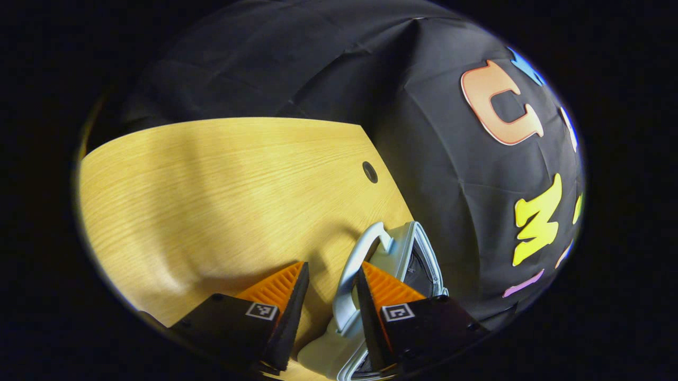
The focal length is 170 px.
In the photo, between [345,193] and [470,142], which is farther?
[470,142]

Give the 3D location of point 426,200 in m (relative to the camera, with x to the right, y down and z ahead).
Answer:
(0.247, 0.026, 0.423)

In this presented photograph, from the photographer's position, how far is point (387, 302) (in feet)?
0.24

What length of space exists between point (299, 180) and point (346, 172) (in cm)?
10.0

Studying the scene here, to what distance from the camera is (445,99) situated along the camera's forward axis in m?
0.29

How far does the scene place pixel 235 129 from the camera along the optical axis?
0.450 ft

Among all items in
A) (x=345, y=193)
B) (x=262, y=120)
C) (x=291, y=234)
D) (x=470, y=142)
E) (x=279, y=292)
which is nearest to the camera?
(x=279, y=292)

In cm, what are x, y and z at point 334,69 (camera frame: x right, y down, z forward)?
(-1.0, -39.3, 35.2)

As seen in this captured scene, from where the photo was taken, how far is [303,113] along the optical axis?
47.5 cm

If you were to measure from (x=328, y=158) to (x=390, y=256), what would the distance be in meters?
0.17

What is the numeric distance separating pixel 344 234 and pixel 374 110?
1.250 feet

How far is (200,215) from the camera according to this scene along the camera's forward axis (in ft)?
0.29

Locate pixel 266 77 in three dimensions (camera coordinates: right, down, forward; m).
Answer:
(-0.189, -0.345, 0.313)

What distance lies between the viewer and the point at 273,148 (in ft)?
0.55

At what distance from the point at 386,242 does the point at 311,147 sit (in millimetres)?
171

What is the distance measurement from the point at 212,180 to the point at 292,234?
8.8 centimetres

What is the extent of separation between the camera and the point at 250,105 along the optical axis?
1.245 ft

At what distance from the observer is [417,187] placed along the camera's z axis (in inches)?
16.69

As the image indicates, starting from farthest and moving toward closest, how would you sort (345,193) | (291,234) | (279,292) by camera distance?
(345,193) → (291,234) → (279,292)

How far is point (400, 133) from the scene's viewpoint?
38.9 cm

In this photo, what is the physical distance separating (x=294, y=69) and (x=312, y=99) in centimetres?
13.3

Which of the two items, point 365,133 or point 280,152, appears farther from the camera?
point 365,133

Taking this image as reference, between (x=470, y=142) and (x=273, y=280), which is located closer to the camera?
(x=273, y=280)
